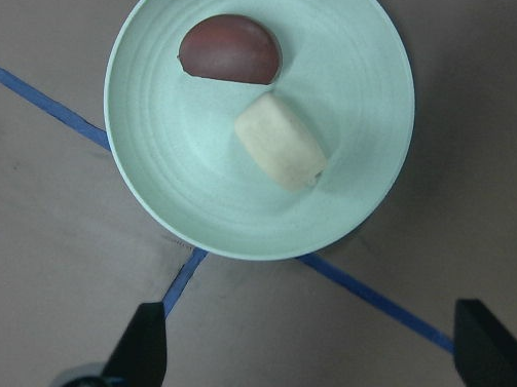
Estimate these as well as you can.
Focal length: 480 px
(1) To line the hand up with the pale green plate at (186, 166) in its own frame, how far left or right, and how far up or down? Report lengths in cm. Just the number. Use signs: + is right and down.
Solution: -7.1, -2.2
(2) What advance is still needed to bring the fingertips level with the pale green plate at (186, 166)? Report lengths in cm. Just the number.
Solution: 17.6
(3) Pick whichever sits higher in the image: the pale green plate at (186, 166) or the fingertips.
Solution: the pale green plate at (186, 166)
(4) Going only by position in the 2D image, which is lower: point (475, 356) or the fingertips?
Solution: point (475, 356)
